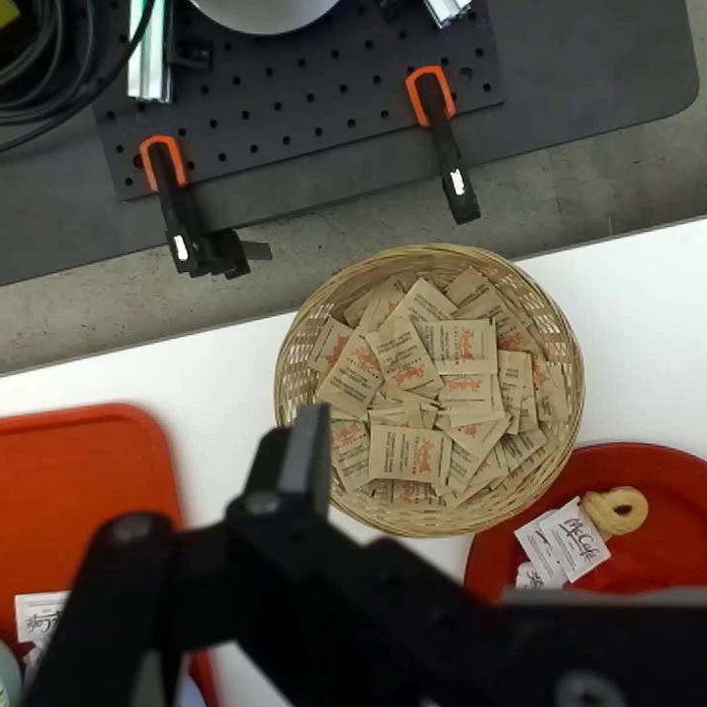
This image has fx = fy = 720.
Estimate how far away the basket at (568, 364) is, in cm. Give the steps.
Physical size ≈ 22.2 cm
Edges: (352, 266), (516, 513)
Size in pixels = √((516 − 352)² + (513 − 266)²) = 296 px
Distance from the camera = focal length × physical size / size in pixels = 720 × 22.2 / 296 = 54.0 cm
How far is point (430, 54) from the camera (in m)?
0.522
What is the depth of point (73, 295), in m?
1.562
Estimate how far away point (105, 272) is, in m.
1.547
